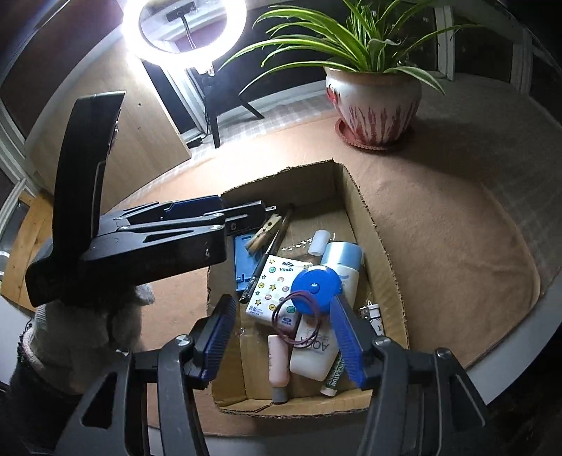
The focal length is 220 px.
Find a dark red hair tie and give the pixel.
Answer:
[299, 321]

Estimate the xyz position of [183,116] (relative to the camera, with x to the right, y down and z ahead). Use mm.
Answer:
(-288, -365, 518)

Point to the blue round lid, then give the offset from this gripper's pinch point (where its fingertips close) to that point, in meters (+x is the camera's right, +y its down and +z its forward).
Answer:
(316, 287), offset (0.030, 0.006, 0.060)

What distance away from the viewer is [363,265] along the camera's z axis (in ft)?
0.750

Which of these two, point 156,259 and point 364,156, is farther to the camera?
point 364,156

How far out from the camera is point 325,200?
289 millimetres

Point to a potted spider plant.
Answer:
(376,105)

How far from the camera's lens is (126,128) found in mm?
392

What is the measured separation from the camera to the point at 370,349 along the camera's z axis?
0.236ft

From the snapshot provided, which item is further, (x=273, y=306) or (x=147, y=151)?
(x=147, y=151)

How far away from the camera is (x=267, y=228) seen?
27.1 centimetres

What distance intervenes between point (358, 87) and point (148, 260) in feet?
1.005

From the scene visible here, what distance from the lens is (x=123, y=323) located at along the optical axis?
78 millimetres

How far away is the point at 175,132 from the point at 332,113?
0.380 metres

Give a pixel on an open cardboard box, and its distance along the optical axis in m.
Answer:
[365, 210], 0.199 m

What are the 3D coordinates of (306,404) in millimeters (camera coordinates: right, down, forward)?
(22, 145, 151)

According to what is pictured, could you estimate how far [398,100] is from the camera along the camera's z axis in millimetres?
221

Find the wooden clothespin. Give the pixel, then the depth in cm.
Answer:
(265, 233), 26.8 cm

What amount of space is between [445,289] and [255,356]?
22.5 centimetres

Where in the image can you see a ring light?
(175,31)

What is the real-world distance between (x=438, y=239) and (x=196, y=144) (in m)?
0.596

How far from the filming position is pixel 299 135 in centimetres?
40.5

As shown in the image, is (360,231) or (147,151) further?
(147,151)
